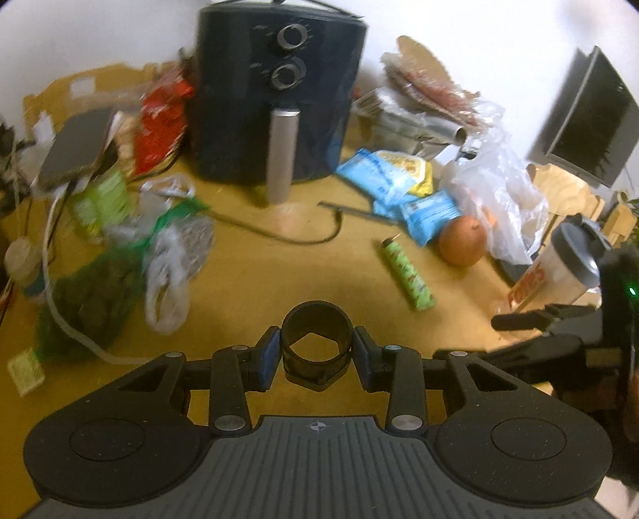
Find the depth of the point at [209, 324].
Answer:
299 mm
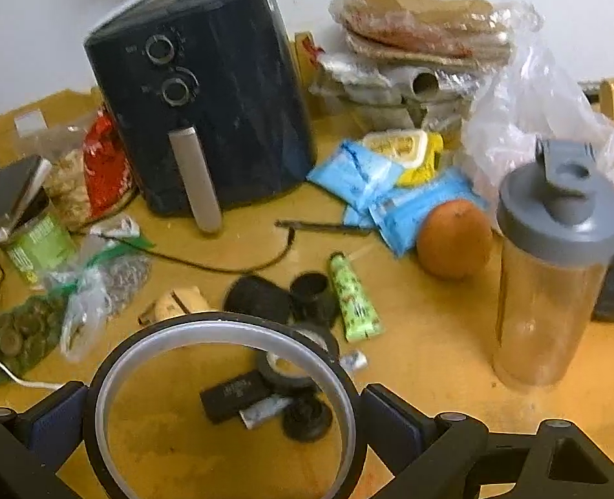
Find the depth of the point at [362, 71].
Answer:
573 mm
